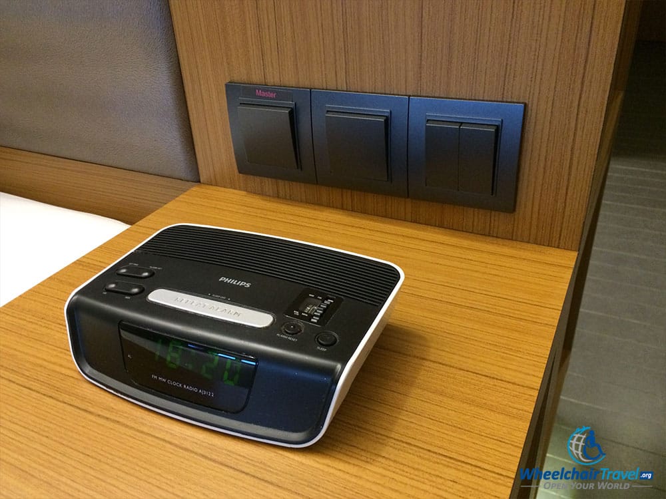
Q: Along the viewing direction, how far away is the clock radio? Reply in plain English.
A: The range from the camera to the clock radio is 50.4 centimeters.
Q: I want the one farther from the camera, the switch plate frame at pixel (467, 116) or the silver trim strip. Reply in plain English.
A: As for the switch plate frame at pixel (467, 116) and the silver trim strip, the farther away is the switch plate frame.
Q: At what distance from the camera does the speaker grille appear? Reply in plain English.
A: The speaker grille lies at roughly 56.3 centimeters from the camera.
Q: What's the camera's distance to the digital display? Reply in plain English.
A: The distance between the lens and the digital display is 50.9 centimeters.
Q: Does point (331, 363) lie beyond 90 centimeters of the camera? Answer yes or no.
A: No
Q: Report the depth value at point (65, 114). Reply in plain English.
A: The distance from the camera to point (65, 114) is 82.1 centimeters.
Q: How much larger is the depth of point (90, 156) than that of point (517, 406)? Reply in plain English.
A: The extra depth of point (90, 156) over point (517, 406) is 33.5 centimeters.
